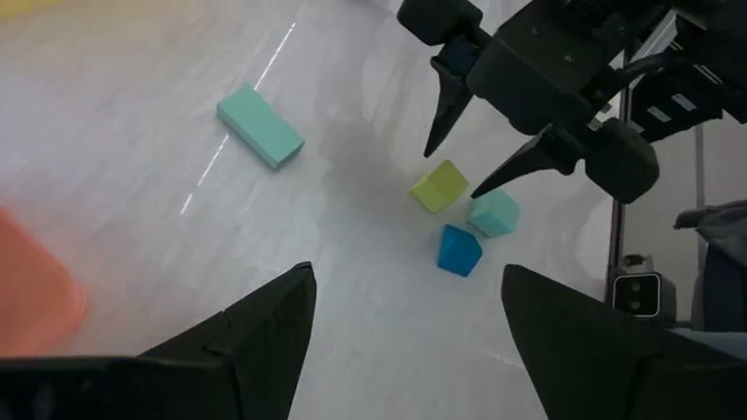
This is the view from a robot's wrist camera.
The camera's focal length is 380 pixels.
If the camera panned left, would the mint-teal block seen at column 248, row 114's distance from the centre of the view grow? no
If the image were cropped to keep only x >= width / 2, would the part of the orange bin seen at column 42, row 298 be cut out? yes
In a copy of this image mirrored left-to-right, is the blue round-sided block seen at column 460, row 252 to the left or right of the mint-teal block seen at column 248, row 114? left
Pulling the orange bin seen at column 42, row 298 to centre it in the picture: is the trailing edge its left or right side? left
